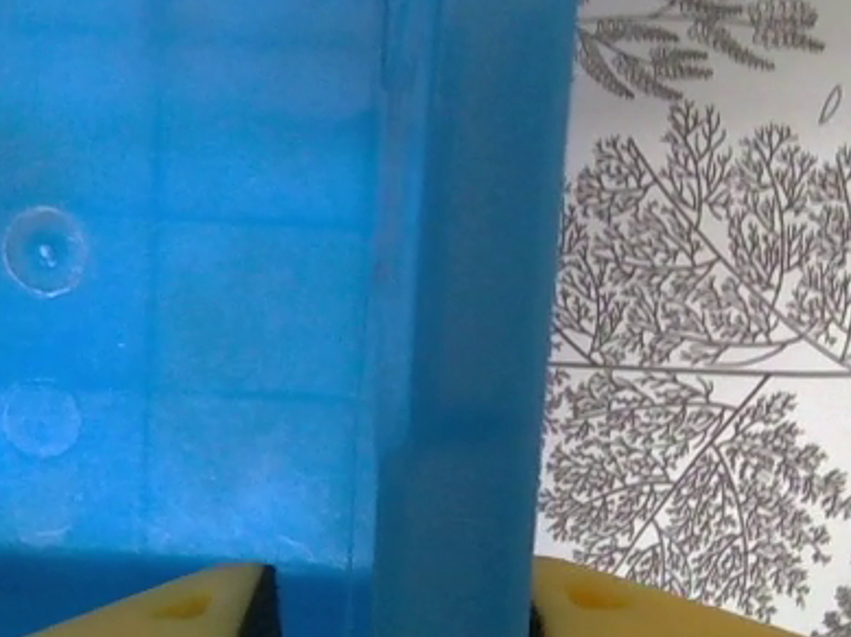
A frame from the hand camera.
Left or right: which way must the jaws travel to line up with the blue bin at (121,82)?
Going by the photo, left.
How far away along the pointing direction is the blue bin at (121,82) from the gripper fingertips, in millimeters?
Roughly 91 mm ahead of the tips.
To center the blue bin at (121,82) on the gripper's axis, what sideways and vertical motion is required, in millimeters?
The gripper should go 49 mm to the left and 36 mm up.
